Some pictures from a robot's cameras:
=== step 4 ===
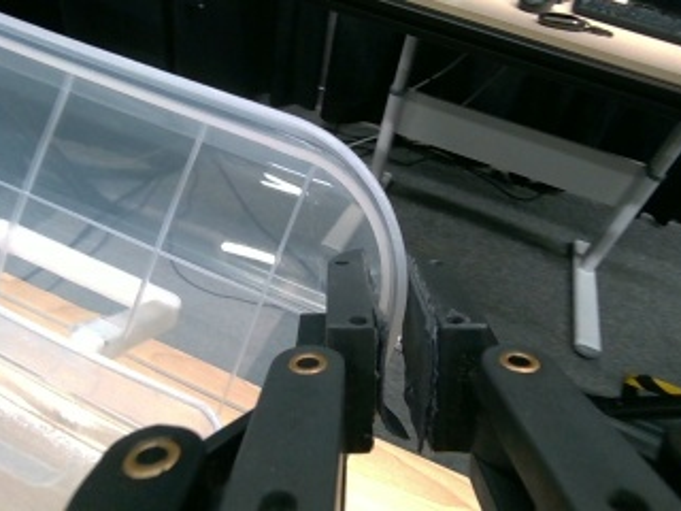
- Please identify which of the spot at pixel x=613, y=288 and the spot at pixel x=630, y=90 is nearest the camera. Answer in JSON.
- {"value": "spot at pixel x=630, y=90"}
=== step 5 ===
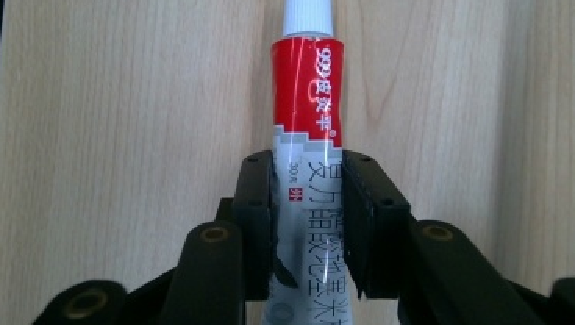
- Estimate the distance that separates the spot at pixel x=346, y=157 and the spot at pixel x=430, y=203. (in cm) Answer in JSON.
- {"value_cm": 5}
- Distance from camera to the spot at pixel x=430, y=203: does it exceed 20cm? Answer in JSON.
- {"value": false}
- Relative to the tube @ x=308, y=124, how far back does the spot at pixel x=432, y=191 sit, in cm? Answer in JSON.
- {"value_cm": 4}
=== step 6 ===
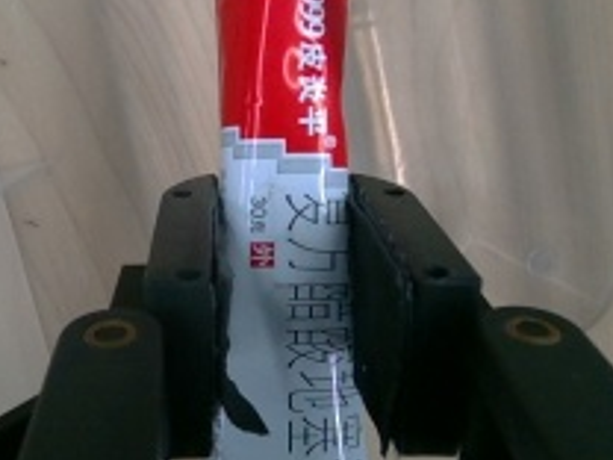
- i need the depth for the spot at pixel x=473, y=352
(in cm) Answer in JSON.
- {"value_cm": 8}
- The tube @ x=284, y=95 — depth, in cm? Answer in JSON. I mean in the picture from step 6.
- {"value_cm": 9}
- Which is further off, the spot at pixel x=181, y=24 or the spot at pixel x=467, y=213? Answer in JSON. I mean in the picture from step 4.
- {"value": "spot at pixel x=467, y=213"}
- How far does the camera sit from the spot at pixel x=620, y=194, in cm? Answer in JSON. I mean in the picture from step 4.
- {"value_cm": 135}
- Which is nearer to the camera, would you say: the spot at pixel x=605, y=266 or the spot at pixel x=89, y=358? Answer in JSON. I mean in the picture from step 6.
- {"value": "spot at pixel x=89, y=358"}
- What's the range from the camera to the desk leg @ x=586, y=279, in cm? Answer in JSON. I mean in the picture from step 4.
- {"value_cm": 145}
